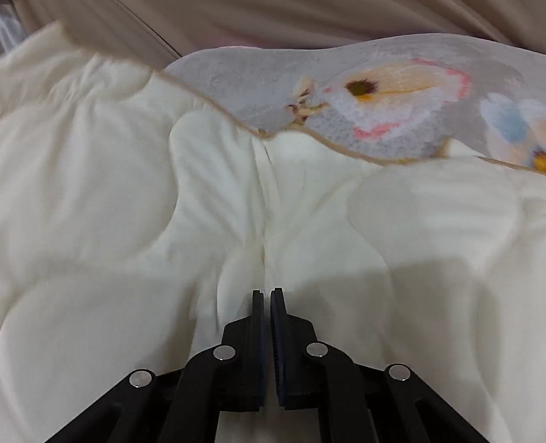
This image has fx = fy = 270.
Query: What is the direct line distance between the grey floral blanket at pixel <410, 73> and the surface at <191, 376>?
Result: 30.4 cm.
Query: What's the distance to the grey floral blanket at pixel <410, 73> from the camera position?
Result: 22.2 cm.
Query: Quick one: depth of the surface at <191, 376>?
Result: 6.4 cm.
